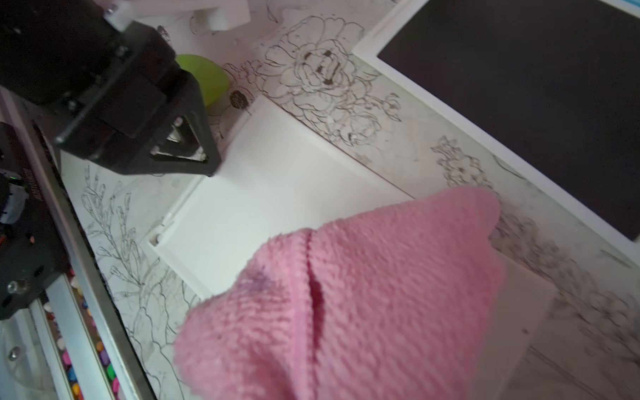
In terms of depth, which comes first from the camera: the spot at pixel column 241, row 78 or the spot at pixel column 314, row 200?
It's the spot at pixel column 314, row 200.
What's the camera depth reading for the spot at pixel column 524, row 146? (in centimetres)
That's 17.4 cm.
I want to know how far the spot at pixel column 230, row 217 is from the camera. (in centimetres)
The camera is 19.6 cm from the spot at pixel column 230, row 217.
